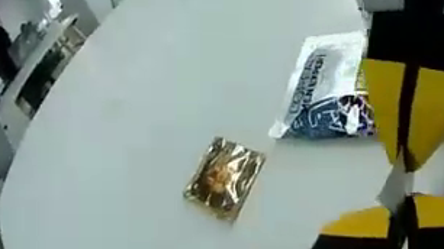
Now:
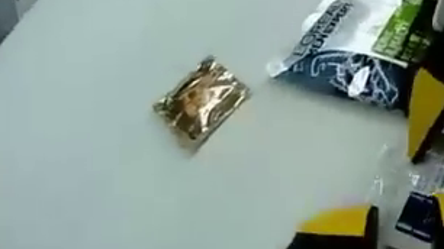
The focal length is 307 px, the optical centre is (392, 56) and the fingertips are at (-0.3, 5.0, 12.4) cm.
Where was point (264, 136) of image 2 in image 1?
[291, 190]
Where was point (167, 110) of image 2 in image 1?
[196, 194]
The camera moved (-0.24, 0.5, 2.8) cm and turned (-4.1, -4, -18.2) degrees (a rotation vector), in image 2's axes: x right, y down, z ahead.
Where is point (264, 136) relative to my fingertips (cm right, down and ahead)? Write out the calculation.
In image 1: (291, 190)
Lens distortion: too large to triangulate
Estimated depth ≈ 16.5 cm
Right of the camera ≈ -7.5 cm
Down from the camera ≈ 4.7 cm
From the fingertips = (right, down, depth) − fingertips = (-7.5, 4.7, 16.5) − (-0.3, 5.0, 12.4) = (-7.2, -0.3, 4.1) cm
Would the fingertips close on that exact spot? no
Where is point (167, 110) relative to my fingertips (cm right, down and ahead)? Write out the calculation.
In image 1: (196, 194)
Lens distortion: too large to triangulate
Estimated depth ≈ 17.5 cm
Right of the camera ≈ -16.3 cm
Down from the camera ≈ 3.9 cm
From the fingertips = (right, down, depth) − fingertips = (-16.3, 3.9, 17.5) − (-0.3, 5.0, 12.4) = (-16.0, -1.1, 5.1) cm
Would the fingertips close on that exact spot? no
